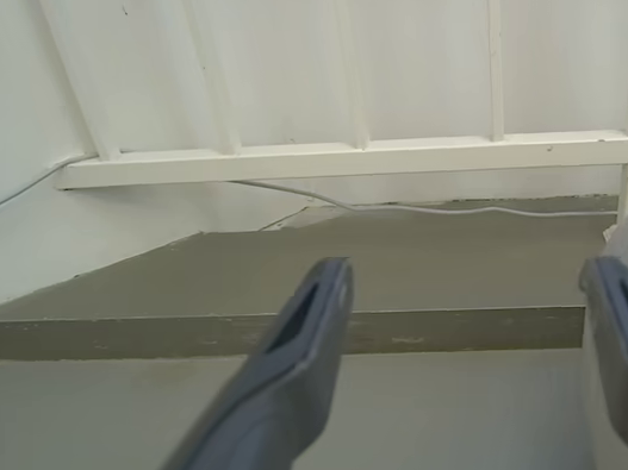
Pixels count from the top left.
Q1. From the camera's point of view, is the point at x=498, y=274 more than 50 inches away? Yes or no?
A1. no

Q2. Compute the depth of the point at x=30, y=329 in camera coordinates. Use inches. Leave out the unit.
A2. 37.9

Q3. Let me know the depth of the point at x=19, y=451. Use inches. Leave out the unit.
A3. 32.5

